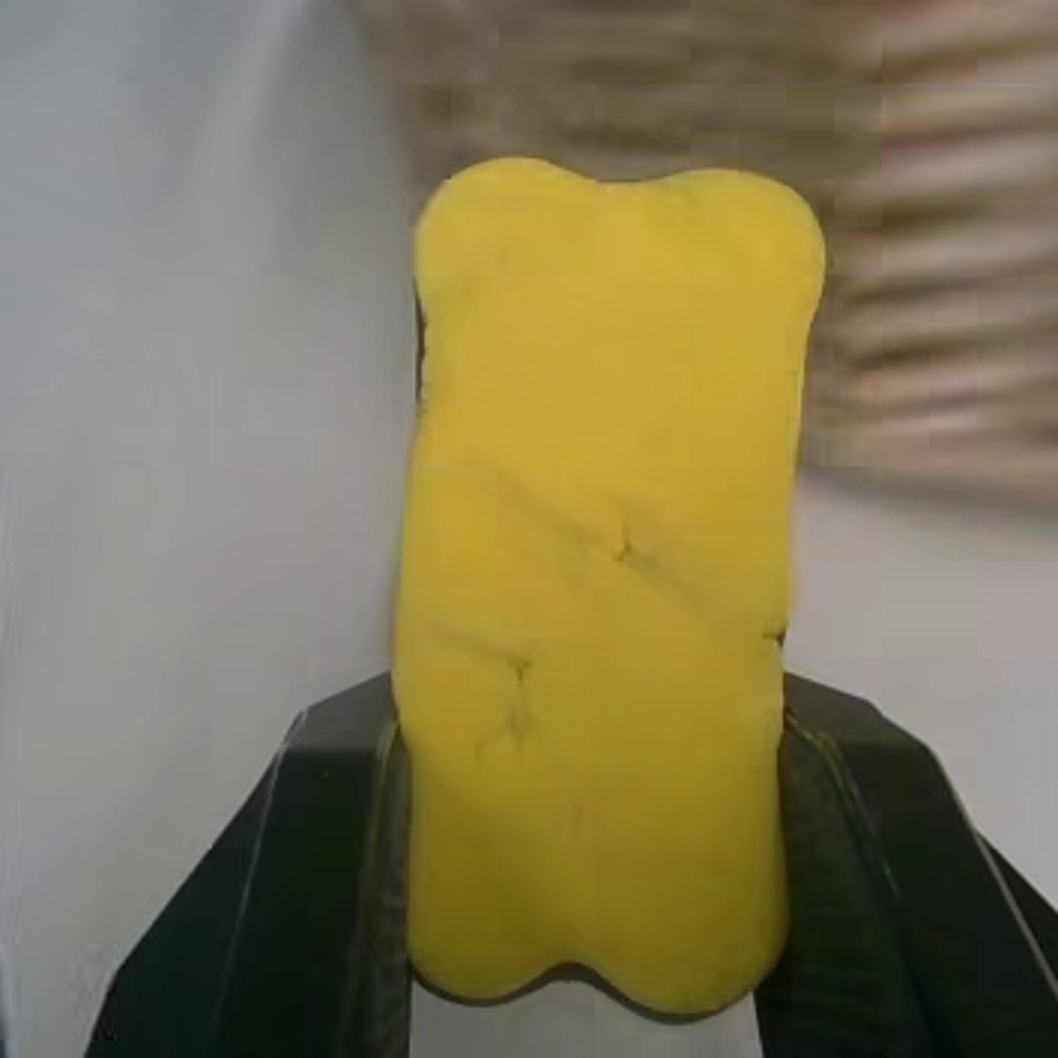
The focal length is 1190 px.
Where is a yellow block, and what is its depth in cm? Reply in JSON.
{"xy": [596, 581], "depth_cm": 8.5}
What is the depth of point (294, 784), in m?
0.074
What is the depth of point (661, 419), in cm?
8.7
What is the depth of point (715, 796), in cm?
8.1
